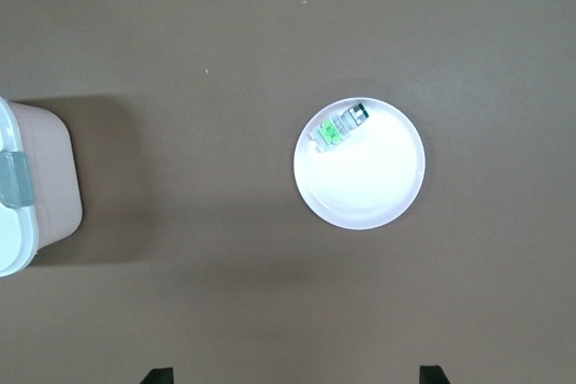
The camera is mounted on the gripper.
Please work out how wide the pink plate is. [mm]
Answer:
185
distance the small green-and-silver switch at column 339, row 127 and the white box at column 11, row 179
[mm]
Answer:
403
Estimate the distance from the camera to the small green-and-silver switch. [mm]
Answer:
568
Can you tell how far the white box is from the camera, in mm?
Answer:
481
